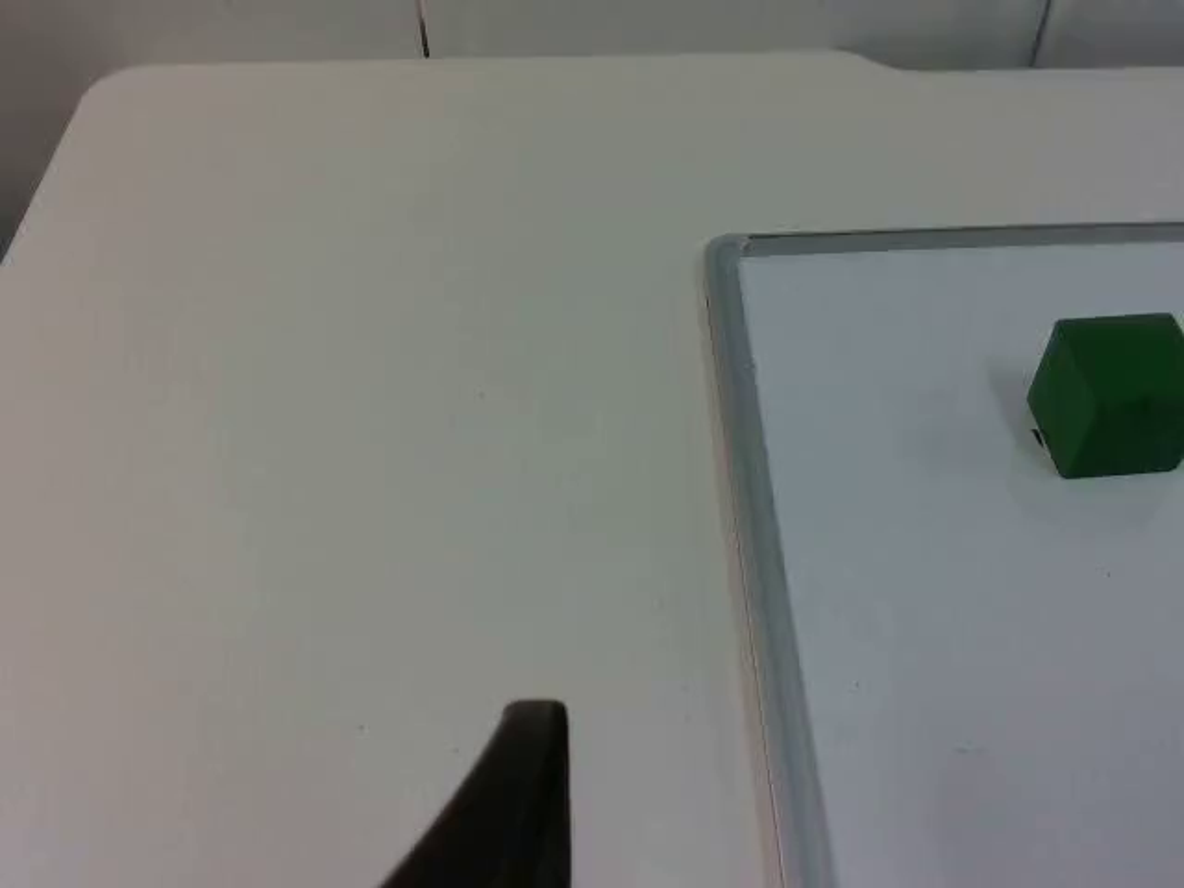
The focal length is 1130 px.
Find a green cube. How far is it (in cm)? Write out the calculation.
Position in the image: (1112, 394)
Endpoints: (1105, 317), (1105, 476)
Size in the image = 476 - 317 = 159 px
True size ≈ 6.7 cm
Depth = focal length × true size / size in the image = 1130 × 6.7 / 159 = 47.6 cm
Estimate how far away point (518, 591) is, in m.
0.457
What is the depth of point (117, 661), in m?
0.434
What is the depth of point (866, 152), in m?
0.659
